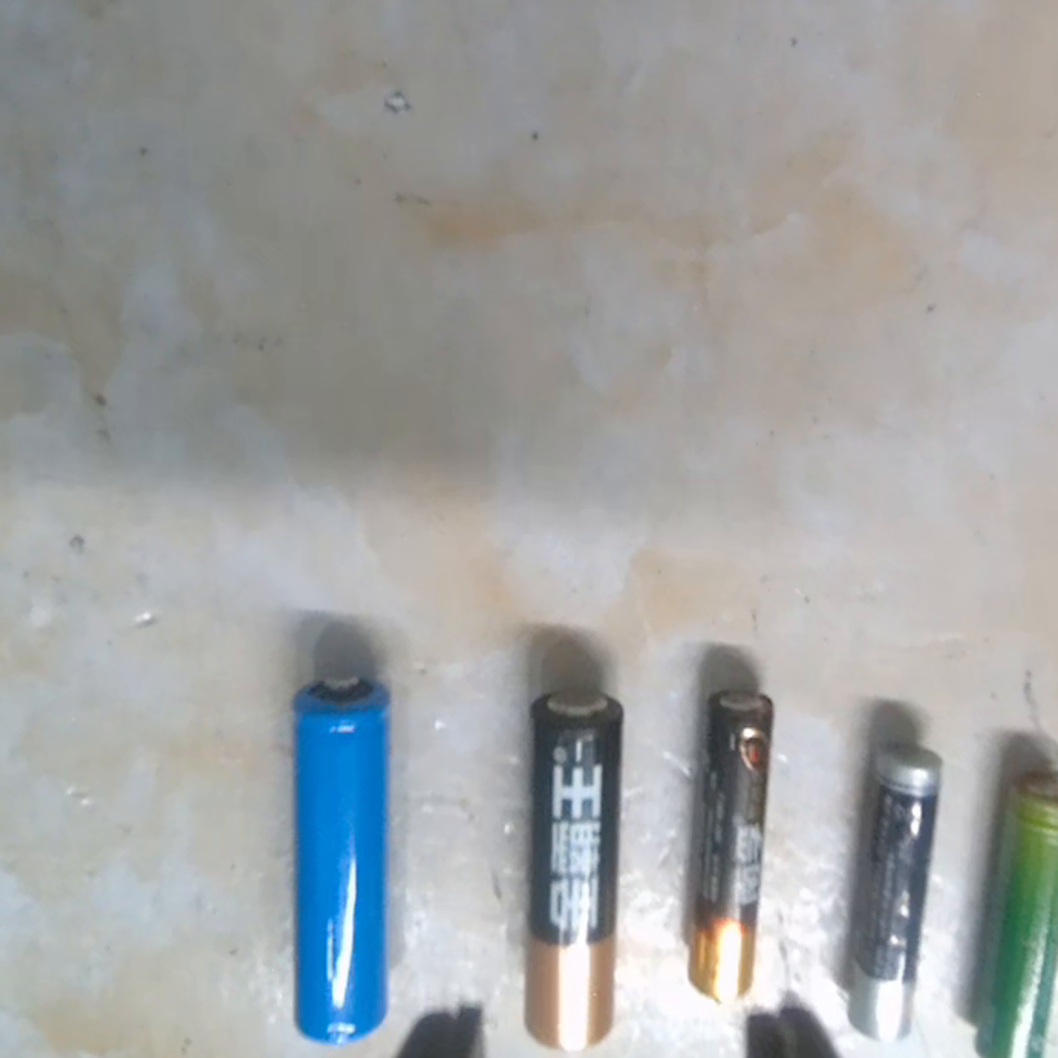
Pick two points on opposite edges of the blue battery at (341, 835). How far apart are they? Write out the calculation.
Actual size: about 5.1 cm
Opposite edges: (341, 682), (341, 1041)
Size in pixels = 1041 - 682 = 359 px
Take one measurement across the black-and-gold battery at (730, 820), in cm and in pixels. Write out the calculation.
Actual size: about 4.6 cm
Opposite edges: (717, 1000), (740, 691)
Size in pixels = sqrt((740 - 717)^2 + (1000 - 691)^2) = 310 px
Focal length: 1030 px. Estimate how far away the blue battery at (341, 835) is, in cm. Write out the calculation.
Depth = focal length * actual size / size in pixels = 1030 * 5.1 / 359 = 14.6 cm
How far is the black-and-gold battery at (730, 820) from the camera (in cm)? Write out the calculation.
Depth = focal length * actual size / size in pixels = 1030 * 4.6 / 310 = 15.3 cm
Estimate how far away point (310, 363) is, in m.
0.15
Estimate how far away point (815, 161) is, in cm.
14.8
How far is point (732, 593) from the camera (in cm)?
15.7
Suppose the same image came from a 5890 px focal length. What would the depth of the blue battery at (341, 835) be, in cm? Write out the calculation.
Depth = focal length * actual size / size in pixels = 5890 * 5.1 / 359 = 83.7 cm
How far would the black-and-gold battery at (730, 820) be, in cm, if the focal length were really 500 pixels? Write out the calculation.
Depth = focal length * actual size / size in pixels = 500 * 4.6 / 310 = 7.4 cm
